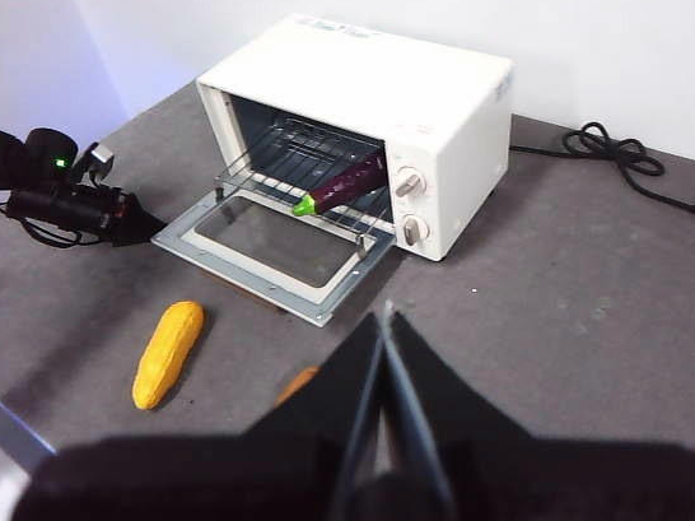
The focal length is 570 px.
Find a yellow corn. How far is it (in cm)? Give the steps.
Position in the image: (168, 353)
Opposite edges: (138, 409), (194, 301)
Apparent size = sqrt((194 - 138)**2 + (409 - 301)**2) = 122 px
Physical size ~ 13.2 cm
Depth = focal length * physical size / apparent size = 570 * 13.2 / 122 = 61.7 cm
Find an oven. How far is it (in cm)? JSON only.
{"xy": [363, 77], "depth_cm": 70.8}
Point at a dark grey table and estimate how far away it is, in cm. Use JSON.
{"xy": [579, 293], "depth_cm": 69.7}
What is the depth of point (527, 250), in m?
0.754
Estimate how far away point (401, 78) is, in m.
0.700
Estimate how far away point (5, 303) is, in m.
0.760
